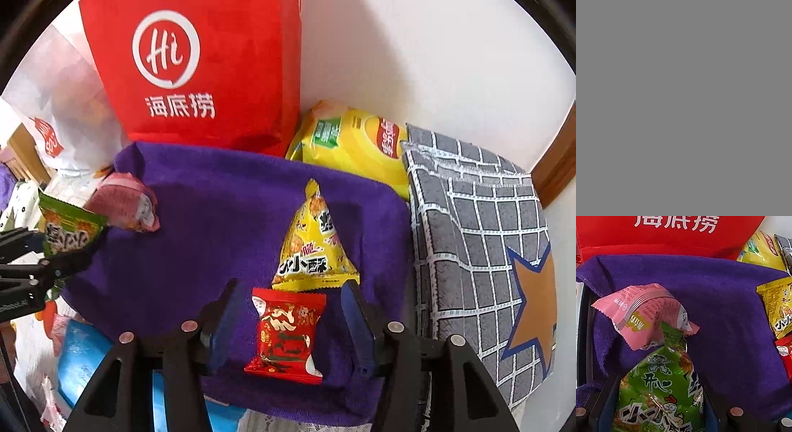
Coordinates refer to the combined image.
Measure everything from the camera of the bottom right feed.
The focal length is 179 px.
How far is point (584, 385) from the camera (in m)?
0.124
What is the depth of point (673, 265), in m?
0.217
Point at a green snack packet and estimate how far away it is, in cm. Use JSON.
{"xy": [663, 405], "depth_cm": 8.6}
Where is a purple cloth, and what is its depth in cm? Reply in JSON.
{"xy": [719, 309], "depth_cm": 22.0}
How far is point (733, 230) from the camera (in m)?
0.183
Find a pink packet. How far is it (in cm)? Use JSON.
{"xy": [646, 315], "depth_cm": 13.9}
